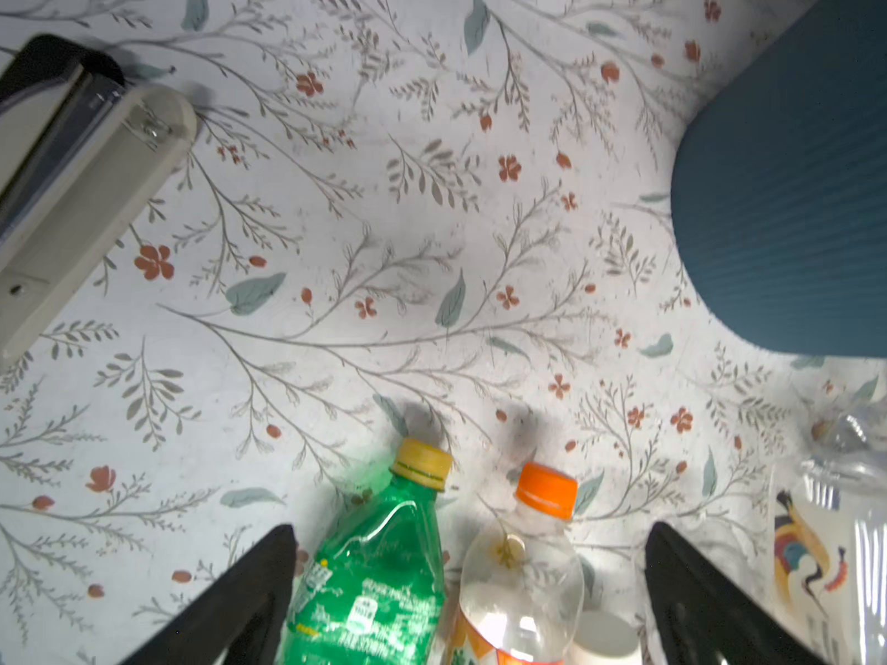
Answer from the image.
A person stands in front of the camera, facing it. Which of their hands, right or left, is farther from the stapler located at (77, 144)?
left
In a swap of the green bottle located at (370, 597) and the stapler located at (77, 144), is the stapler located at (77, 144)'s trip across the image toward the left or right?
right
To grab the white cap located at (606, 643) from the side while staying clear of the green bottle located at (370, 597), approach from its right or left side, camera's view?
right
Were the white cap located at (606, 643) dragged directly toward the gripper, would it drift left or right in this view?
left
